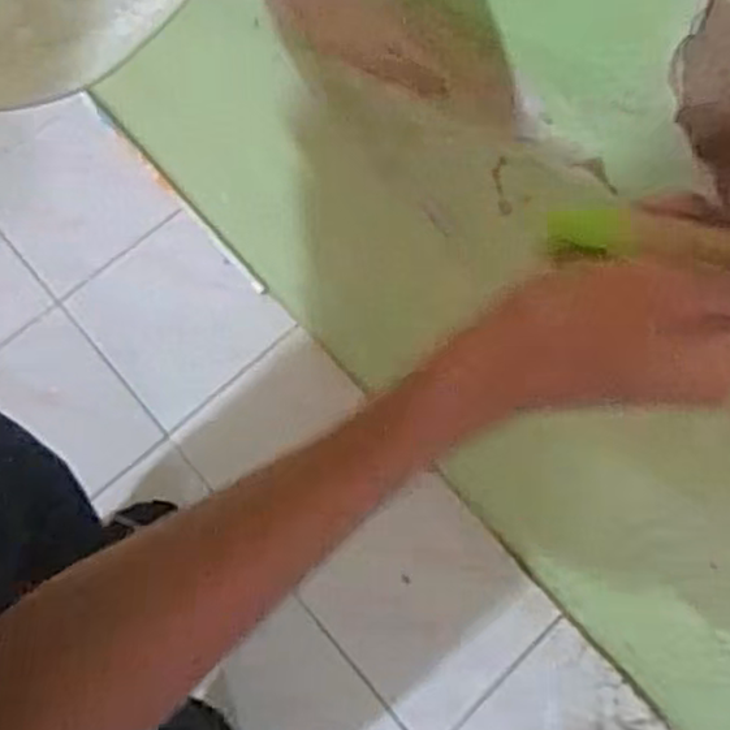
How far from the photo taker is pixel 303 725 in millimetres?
1276

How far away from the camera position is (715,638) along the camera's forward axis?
85.9 centimetres

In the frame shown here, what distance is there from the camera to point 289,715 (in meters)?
1.278

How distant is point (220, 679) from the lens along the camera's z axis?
50.02 inches

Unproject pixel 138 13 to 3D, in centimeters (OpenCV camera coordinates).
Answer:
(-8.1, -12.7, 29.6)

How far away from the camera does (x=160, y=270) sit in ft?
4.809

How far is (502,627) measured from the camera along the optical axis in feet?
4.307

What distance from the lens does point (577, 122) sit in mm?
432

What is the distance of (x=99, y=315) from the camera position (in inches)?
57.33

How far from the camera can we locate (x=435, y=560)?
1.322 m
